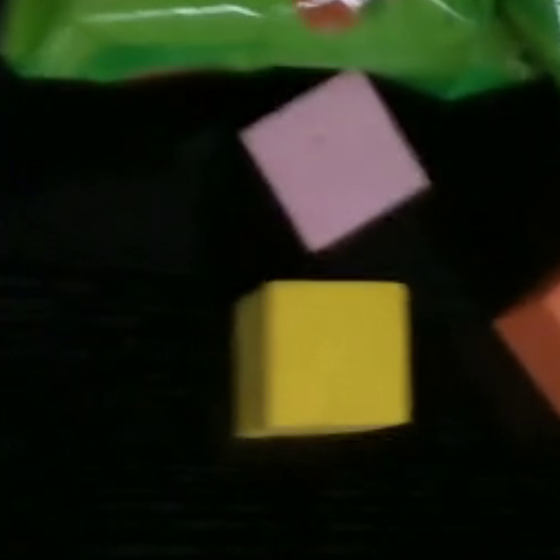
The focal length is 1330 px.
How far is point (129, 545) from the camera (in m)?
0.327
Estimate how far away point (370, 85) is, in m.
0.392
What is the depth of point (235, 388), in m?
0.348
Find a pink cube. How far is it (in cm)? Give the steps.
Pixel: (337, 164)
Endpoints: (297, 97), (371, 220)
Span in pixels = √((371 − 297)² + (220 − 97)²) = 144 px
Physical span ≈ 3.9 cm
Distance = focal length × physical span ÷ span in pixels = 1330 × 3.9 ÷ 144 = 36.0 cm
